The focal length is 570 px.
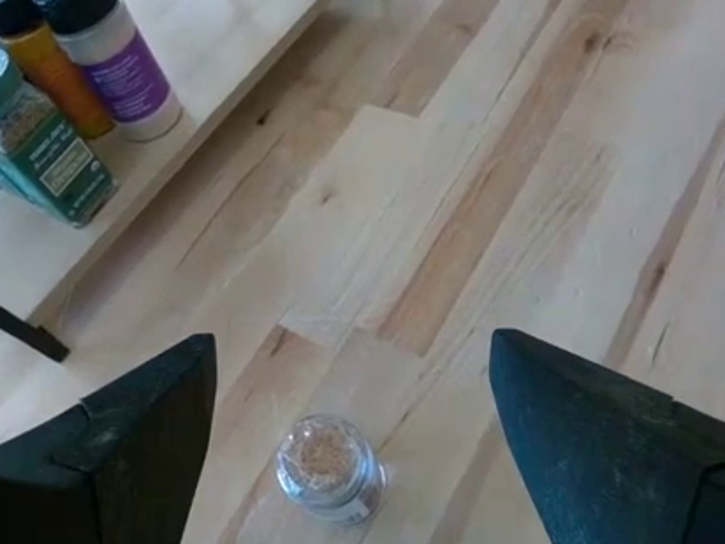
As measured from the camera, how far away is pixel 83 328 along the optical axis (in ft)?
1.191

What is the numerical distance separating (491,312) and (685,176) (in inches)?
5.46

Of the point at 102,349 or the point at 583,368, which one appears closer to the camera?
the point at 583,368

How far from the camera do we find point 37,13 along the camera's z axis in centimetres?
31.8

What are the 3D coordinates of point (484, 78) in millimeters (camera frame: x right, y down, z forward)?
(86, -139, 417)

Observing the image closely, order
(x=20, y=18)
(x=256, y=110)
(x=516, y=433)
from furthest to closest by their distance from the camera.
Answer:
(x=256, y=110) → (x=20, y=18) → (x=516, y=433)

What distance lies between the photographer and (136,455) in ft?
0.220

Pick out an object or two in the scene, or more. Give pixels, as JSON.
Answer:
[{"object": "small clear jar", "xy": [328, 463]}]

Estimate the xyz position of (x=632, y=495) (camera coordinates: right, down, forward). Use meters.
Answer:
(0.032, 0.026, 0.072)

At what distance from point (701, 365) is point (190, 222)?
1.021 feet

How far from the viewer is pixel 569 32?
0.425 metres

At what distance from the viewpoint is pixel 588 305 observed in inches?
12.38

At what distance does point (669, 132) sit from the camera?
363 mm

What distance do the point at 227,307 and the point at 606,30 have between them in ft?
1.074

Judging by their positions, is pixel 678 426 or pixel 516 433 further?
pixel 516 433

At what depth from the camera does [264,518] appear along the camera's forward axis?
28.3 centimetres

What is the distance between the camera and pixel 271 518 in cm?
28.3

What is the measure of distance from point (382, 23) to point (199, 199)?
21.4 cm
